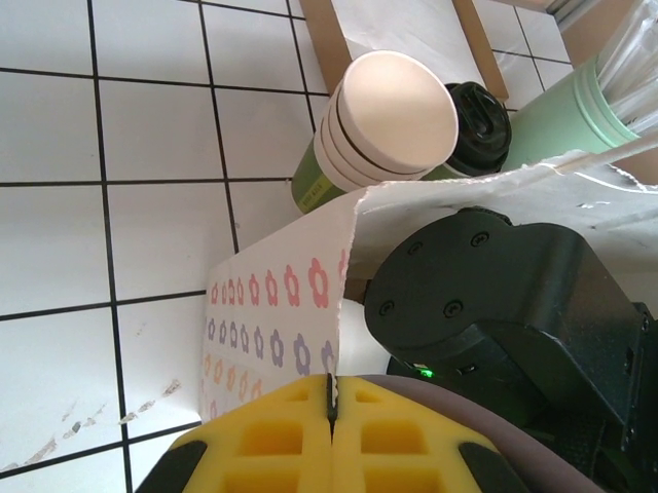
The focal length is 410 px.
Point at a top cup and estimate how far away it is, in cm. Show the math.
Location: (396, 108)
Endpoints: (348, 68), (447, 158)
Size in pixels = √((447 - 348)² + (158 - 68)²) = 134 px
True size ≈ 8.7 cm
Distance = focal length × true size / size in pixels = 410 × 8.7 / 134 = 26.6 cm
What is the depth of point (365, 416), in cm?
7.2
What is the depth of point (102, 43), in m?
0.362
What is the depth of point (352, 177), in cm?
28.6
